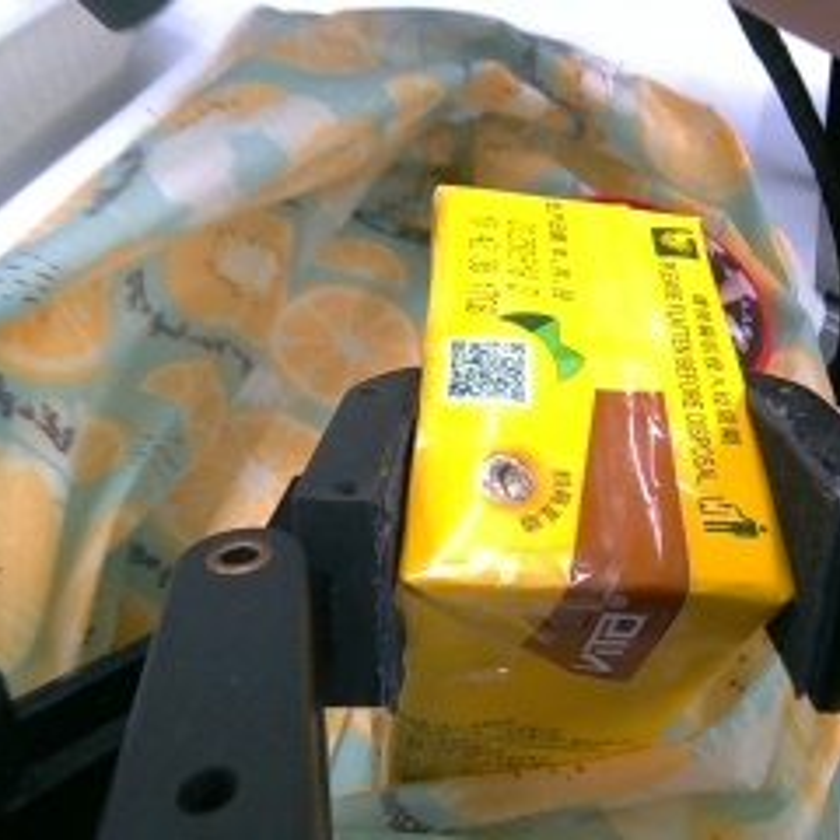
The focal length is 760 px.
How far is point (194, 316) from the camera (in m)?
0.188
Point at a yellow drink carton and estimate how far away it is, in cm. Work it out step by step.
Location: (596, 572)
Endpoints: (409, 482), (772, 505)
Size in the image = √((772 - 409)² + (505 - 482)²) = 364 px
True size ≈ 4.2 cm
Depth = focal length × true size / size in the image = 760 × 4.2 / 364 = 8.8 cm
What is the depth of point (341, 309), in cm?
24.3
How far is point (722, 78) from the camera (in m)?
0.384
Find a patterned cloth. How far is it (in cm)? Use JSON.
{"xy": [103, 400], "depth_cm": 15.8}
